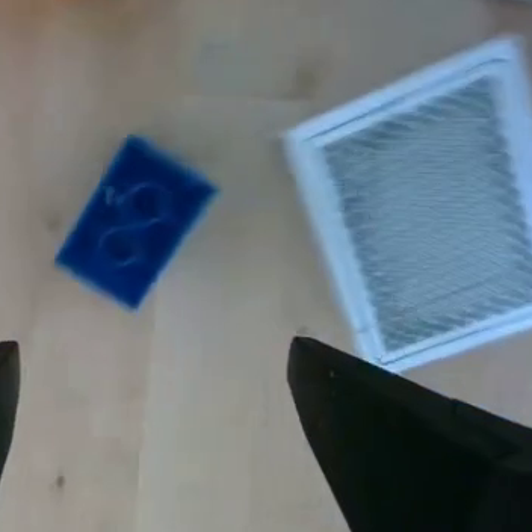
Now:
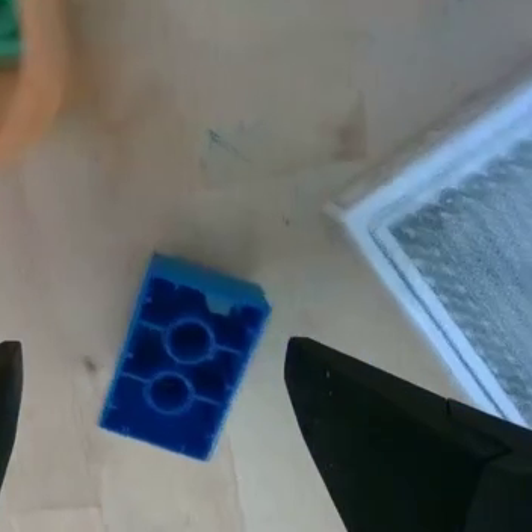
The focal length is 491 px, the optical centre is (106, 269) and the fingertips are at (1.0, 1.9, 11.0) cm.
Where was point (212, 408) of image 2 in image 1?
[149, 267]
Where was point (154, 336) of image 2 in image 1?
[117, 197]
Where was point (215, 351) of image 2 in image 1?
[164, 216]
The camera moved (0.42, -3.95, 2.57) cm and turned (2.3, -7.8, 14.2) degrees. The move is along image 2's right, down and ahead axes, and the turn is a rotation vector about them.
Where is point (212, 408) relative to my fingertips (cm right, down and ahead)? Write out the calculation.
In image 1: (149, 267)
Lens distortion: small
Corrected for the turn = (149, 267) rotated by (-2.3, 7.8, -14.2) degrees = (218, 268)
Disparity in y = 268 − 408 = -140 px
Pixels from centre = 268 − 269 = -1 px
Depth = (focal length × move down − pixels from centre × move ahead) / disparity = (491 × (-3.95) − (-1) × 2.57) / (-140) = (-1939.45 − (-2.57)) / (-140) = -1936.88 / (-140) = 13.8 cm
Right of the camera = (x − centre x) × depth / focal length = (212 − 106) × 13.8 / 491 = 3.0 cm
Down from the camera = (y − centre y) × depth / focal length = (408 − 269) × 13.8 / 491 = 3.9 cm
From the fingertips = (right, down, depth) − fingertips = (3.0, 3.9, 13.8) − (1.0, 1.9, 11.0) = (2.0, 2.0, 2.8) cm
If I closed now, would that point be between the fingertips? no
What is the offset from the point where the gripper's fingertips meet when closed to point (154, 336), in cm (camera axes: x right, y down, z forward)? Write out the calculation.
In image 1: (117, 197)
Lens distortion: small
Corrected for the turn = (117, 197) rotated by (-2.3, 7.8, -14.2) degrees = (168, 207)
Disparity in y = 207 − 336 = -129 px
Pixels from centre = 207 − 269 = -62 px
Depth = (focal length × move down − pixels from centre × move ahead) / disparity = (491 × (-3.95) − (-62) × 2.57) / (-129) = (-1939.45 − (-159.34)) / (-129) = -1780.11 / (-129) = 13.8 cm
Right of the camera = (x − centre x) × depth / focal length = (154 − 106) × 13.8 / 491 = 1.3 cm
Down from the camera = (y − centre y) × depth / focal length = (336 − 269) × 13.8 / 491 = 1.9 cm
From the fingertips = (right, down, depth) − fingertips = (1.3, 1.9, 13.8) − (1.0, 1.9, 11.0) = (0.3, 0.0, 2.8) cm
If I closed now, would that point be between the fingertips? no
